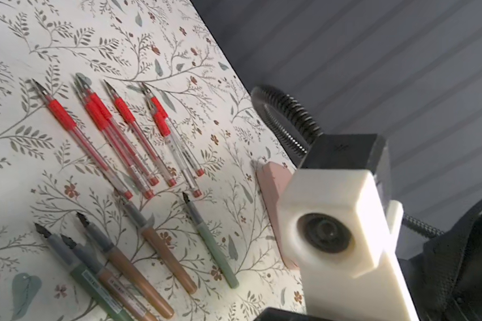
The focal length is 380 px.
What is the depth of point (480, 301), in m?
0.204
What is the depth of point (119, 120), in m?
0.433
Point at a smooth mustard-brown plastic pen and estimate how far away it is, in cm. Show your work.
Position in the image: (97, 235)
Endpoints: (76, 214), (171, 316)
Apparent size = √((171 - 76)² + (316 - 214)²) = 139 px
Physical size ≈ 12.2 cm
Depth = focal length · physical size / apparent size = 380 · 12.2 / 139 = 33.4 cm
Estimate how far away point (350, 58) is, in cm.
73.6
